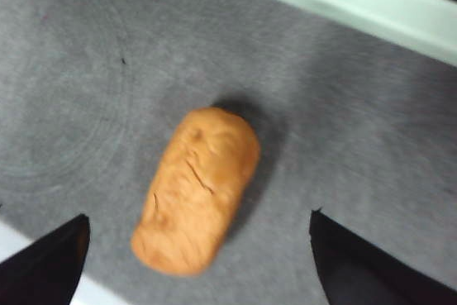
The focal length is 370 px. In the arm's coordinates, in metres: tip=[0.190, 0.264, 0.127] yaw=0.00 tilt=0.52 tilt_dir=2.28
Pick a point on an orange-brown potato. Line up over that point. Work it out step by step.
Orange-brown potato: pixel (210, 159)
Going straight down, the gripper lands at: (246, 198)
Error right in the picture ≈ -0.016 m
Error up in the picture ≈ 0.019 m
Picture right, in the arm's axes = (cos(yaw), sin(yaw)) = (cos(0.00), sin(0.00)) = (1.000, 0.000)
Picture up, in the arm's axes = (-sin(yaw), cos(yaw)) = (0.000, 1.000)
Move = error right × picture right + error up × picture up = -0.016 × (1.000, 0.000) + 0.019 × (0.000, 1.000) = (-0.016, 0.019) m
Target = tip + move = (0.190, 0.264) + (-0.016, 0.019) = (0.174, 0.283) m
Length of the move = √((-0.016)² + 0.019²) = 0.025 m
Lined up before the move (within 0.02 m)? 0.025 ≥ 0.02, so no
